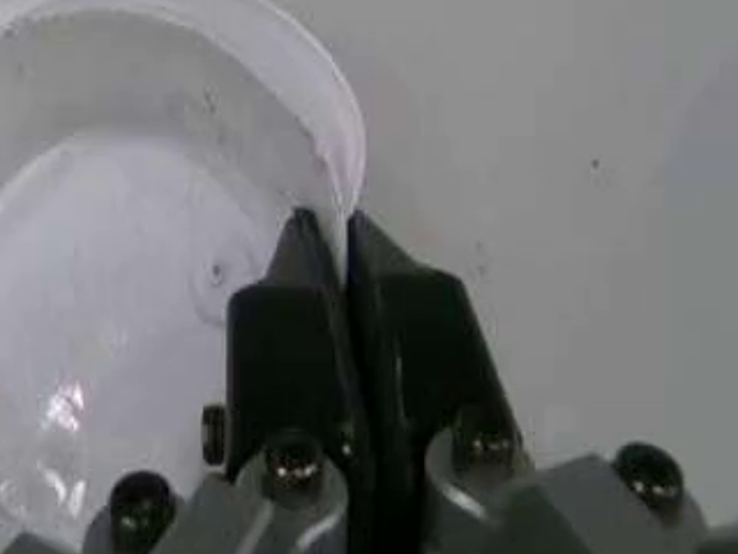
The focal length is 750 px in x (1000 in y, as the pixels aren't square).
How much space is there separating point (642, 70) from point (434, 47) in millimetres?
45

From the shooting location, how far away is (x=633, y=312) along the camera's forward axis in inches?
5.92

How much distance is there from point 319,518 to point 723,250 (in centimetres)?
10.5

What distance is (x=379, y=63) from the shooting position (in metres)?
0.16

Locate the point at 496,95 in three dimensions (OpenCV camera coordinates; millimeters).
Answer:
(26, -29, 165)

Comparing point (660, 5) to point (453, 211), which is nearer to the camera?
point (453, 211)

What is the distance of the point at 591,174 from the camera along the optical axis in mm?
161

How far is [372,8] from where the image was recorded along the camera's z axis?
0.556 feet

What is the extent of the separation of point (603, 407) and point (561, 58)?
0.199 feet

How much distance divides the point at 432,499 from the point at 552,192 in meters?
0.08

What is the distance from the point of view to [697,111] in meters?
0.17

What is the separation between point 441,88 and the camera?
0.16 metres

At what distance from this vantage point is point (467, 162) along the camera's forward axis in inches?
6.21

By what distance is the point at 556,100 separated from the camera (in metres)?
0.17

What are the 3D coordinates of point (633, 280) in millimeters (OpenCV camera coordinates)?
(50, 0, 153)

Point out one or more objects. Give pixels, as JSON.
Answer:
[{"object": "clear plastic lid", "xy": [74, 294]}]
